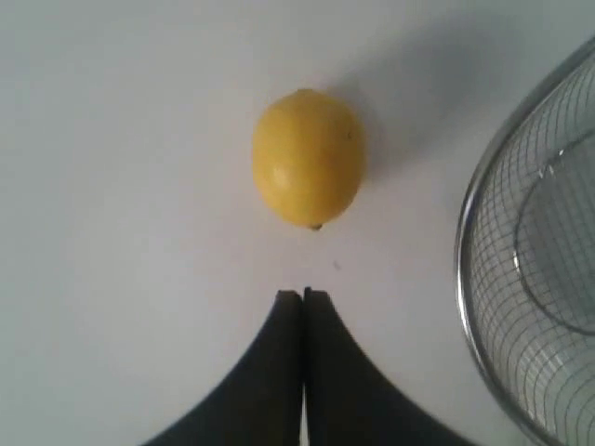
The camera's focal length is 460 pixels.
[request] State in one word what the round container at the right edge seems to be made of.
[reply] Metal
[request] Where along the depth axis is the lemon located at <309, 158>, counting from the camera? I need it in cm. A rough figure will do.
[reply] 21 cm.
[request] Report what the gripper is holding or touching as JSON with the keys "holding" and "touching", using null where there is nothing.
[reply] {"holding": null, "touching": null}
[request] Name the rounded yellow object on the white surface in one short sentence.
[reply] It looks like a lemon.
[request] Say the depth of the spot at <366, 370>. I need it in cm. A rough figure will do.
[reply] 8 cm.
